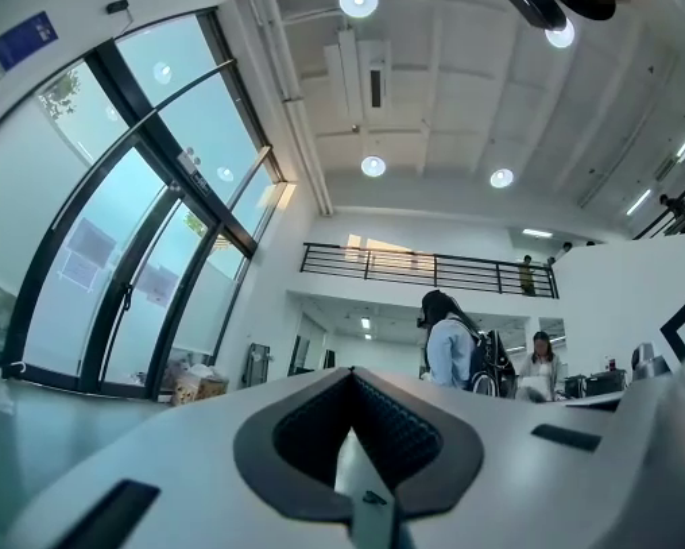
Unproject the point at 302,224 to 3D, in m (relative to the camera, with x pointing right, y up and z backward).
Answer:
(-0.953, 1.190, -4.758)

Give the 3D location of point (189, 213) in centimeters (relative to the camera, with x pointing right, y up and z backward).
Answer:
(-197.5, 76.8, -224.0)

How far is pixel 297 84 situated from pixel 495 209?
5445mm

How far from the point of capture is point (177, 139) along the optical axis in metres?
1.794

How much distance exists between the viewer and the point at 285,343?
4.612 metres

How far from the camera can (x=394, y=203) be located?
494.0cm

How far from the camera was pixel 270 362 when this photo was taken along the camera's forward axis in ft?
13.174

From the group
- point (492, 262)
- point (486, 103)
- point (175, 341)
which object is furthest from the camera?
point (492, 262)

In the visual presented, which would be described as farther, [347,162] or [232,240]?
[347,162]

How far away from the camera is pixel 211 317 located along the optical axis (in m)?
2.802

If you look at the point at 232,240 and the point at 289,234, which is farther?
the point at 289,234

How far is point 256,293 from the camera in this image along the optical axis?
342.9 cm

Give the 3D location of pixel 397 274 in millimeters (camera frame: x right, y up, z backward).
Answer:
(1220, -2, -4470)

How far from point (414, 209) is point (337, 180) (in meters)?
2.303

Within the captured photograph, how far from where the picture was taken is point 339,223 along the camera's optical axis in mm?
5233

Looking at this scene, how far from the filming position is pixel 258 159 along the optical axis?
10.863ft

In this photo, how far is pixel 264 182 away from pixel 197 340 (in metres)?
3.119

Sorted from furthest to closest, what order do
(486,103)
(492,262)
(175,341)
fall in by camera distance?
(492,262), (486,103), (175,341)

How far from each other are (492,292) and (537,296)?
1.366m

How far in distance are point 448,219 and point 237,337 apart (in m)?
5.405

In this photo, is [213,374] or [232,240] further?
[232,240]

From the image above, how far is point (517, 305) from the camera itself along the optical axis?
12.352 ft

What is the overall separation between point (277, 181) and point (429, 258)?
389.2cm
